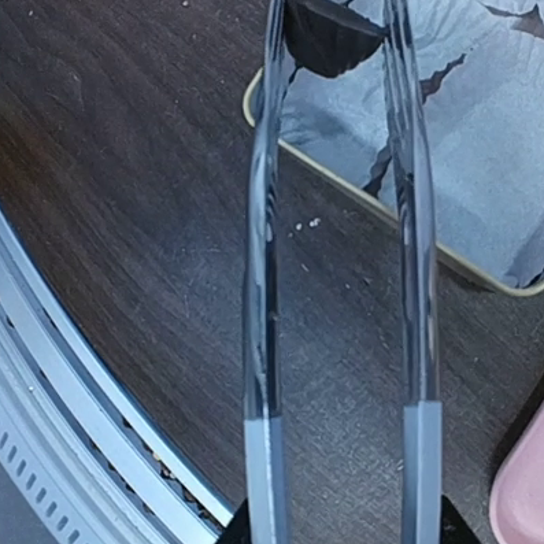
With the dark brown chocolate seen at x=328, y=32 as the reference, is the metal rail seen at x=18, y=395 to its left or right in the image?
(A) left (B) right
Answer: (A)
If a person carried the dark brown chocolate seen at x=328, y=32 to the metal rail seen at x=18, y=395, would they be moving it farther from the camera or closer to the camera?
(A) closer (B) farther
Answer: (B)
